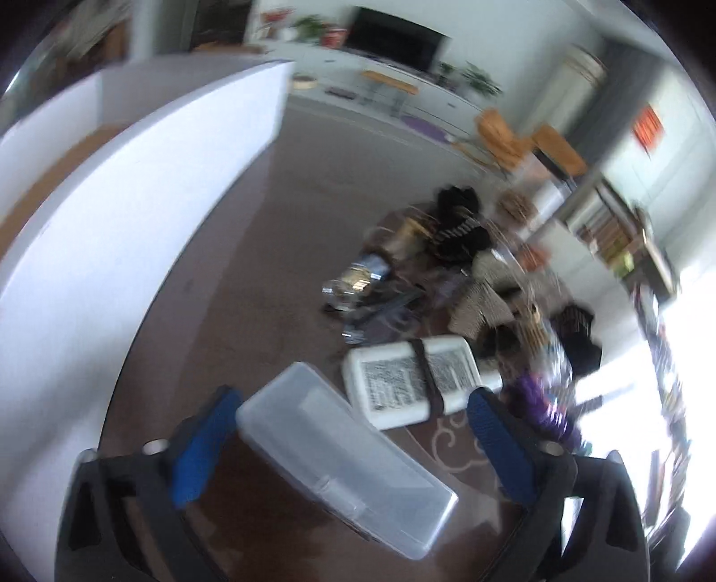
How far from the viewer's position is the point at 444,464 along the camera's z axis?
5.89 inches

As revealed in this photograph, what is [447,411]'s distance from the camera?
15.1 cm

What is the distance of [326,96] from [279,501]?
284.9 cm

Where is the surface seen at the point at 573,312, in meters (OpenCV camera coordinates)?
(0.250, 0.002, 0.237)

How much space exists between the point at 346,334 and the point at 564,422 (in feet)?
0.626

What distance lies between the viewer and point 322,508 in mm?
119

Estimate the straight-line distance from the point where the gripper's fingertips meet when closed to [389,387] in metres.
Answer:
0.028

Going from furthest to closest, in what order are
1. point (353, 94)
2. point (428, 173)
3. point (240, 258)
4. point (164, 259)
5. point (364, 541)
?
1. point (353, 94)
2. point (428, 173)
3. point (240, 258)
4. point (164, 259)
5. point (364, 541)

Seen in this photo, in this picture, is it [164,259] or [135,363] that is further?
[164,259]

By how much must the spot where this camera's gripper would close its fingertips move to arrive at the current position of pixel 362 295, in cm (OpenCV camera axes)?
(0.7, -4.4, 4.7)

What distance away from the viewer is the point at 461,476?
0.148 meters

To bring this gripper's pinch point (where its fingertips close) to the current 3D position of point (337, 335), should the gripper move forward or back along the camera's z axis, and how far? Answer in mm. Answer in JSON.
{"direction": "forward", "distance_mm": 45}

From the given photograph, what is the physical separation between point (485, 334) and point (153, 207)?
235 mm

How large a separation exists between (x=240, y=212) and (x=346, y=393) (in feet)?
0.532

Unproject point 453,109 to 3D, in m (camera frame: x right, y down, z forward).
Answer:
(1.001, -1.973, 2.051)

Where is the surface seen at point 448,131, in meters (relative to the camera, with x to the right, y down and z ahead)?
(0.992, -1.831, 2.271)

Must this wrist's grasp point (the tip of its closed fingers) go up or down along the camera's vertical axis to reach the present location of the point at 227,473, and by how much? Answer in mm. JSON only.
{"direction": "down", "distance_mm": 50}

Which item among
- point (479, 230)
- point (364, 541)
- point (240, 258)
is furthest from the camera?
point (479, 230)

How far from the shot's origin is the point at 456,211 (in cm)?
23.3

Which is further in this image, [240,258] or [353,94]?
[353,94]

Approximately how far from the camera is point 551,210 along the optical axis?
33.1 cm

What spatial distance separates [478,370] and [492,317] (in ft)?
0.132

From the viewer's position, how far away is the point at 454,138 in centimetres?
215.8

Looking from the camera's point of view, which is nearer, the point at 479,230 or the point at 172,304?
the point at 172,304

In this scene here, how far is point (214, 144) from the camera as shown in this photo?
0.151m

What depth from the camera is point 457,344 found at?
17.2 cm

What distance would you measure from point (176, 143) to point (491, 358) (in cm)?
25.4
